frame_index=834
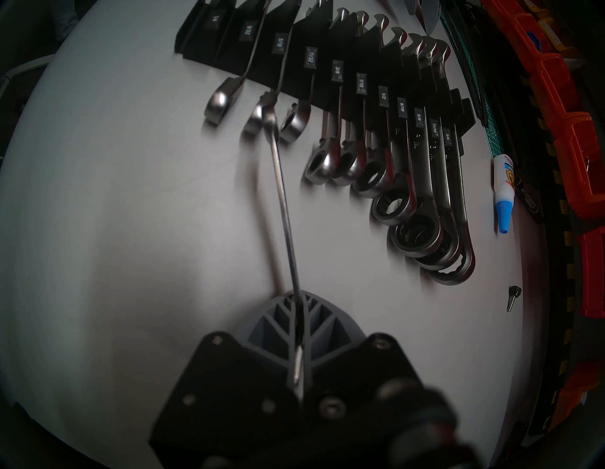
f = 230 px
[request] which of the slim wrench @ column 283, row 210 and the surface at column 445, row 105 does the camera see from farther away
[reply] the surface at column 445, row 105
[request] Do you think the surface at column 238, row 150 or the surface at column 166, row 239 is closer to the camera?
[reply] the surface at column 166, row 239
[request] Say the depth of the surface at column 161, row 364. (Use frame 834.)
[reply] 8.9 centimeters
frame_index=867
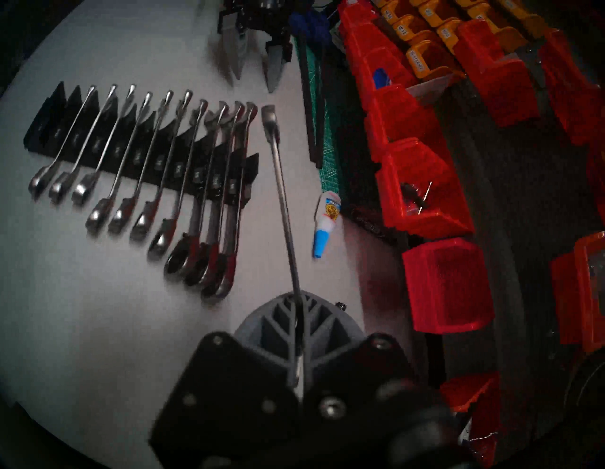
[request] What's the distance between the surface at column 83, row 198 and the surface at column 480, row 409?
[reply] 50.4 centimeters
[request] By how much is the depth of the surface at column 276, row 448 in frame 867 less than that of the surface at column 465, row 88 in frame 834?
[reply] 23.8 centimeters
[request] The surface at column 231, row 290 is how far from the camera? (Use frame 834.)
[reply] 10.7 centimeters
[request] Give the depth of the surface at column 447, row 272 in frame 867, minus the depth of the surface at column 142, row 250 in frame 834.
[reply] 24.0 centimeters
